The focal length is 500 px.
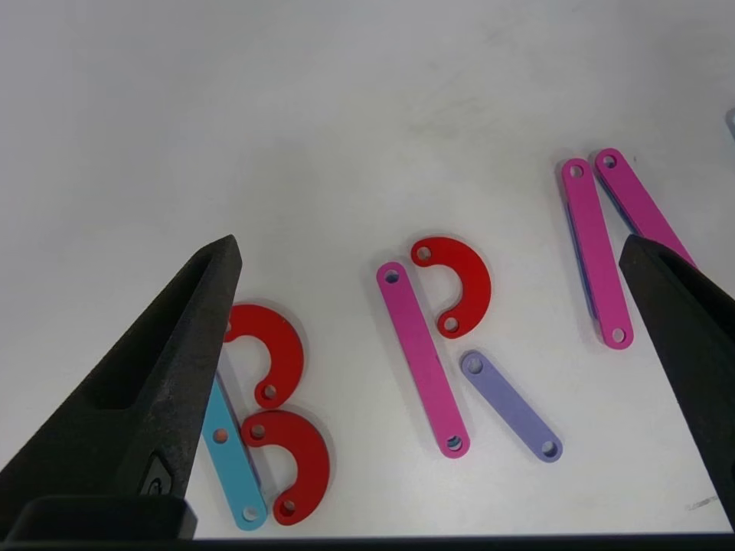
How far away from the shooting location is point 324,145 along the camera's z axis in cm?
34.3

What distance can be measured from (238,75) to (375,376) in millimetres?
230

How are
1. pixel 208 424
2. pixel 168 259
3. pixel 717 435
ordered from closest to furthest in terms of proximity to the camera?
pixel 717 435 < pixel 208 424 < pixel 168 259

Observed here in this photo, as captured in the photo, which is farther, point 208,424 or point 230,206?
point 230,206

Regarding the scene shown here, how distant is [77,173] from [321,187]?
0.166m

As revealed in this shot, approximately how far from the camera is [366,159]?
1.119 feet

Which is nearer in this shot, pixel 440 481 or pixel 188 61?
pixel 440 481

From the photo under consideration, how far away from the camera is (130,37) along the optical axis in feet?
1.171

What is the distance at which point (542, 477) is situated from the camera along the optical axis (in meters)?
0.313

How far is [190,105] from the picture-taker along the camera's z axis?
13.75 inches

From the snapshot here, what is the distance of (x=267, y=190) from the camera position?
0.340 metres

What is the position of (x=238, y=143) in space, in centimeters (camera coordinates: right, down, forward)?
(-8.9, -9.1, 34.5)

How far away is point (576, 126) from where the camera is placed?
340 millimetres

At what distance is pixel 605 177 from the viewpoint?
326 millimetres

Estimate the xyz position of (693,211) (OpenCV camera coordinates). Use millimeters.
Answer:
(228, -45, 331)

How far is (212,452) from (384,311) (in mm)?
138

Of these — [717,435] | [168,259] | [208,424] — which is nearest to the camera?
[717,435]

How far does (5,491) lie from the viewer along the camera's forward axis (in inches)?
2.62

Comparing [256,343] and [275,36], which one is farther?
[275,36]

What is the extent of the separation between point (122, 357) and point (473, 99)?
315 millimetres

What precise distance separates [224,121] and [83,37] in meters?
0.120

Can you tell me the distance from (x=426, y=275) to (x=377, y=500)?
0.148m

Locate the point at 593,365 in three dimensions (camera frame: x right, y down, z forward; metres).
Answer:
(0.151, 0.060, 0.321)
